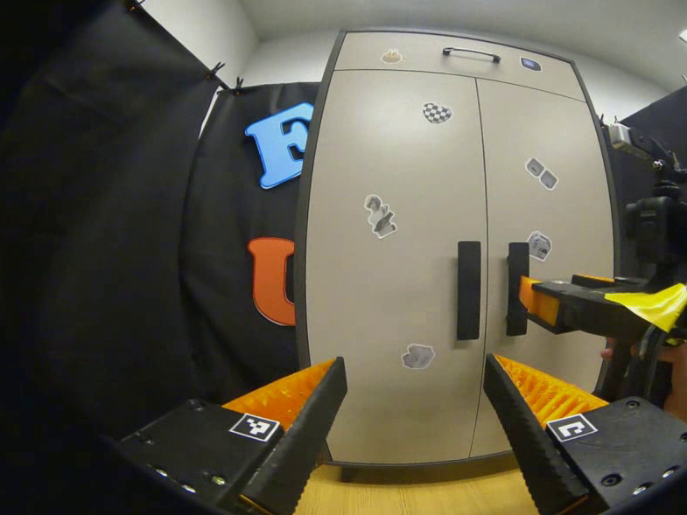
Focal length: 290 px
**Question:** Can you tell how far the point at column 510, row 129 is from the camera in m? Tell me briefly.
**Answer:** Somewhere near 0.339 m.

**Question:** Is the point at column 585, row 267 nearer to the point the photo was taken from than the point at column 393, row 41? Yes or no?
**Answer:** Yes

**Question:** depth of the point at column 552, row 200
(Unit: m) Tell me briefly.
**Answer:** The camera is 0.325 m from the point at column 552, row 200.

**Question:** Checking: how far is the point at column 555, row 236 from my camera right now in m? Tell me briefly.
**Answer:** The depth is 0.324 m.

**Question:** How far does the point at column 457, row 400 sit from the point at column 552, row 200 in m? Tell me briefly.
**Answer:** Around 0.383 m, point to point.

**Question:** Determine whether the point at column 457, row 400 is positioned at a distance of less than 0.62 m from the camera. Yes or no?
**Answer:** Yes

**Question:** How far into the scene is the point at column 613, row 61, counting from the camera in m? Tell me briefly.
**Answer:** Looks like 0.846 m.

